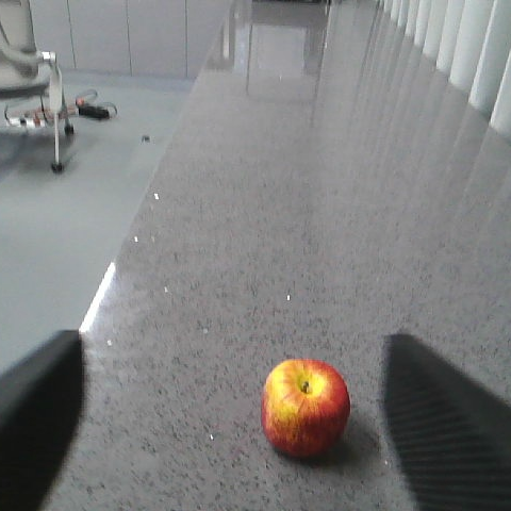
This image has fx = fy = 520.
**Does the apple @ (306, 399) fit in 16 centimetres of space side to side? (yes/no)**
Yes

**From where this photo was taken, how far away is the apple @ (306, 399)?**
0.401 metres

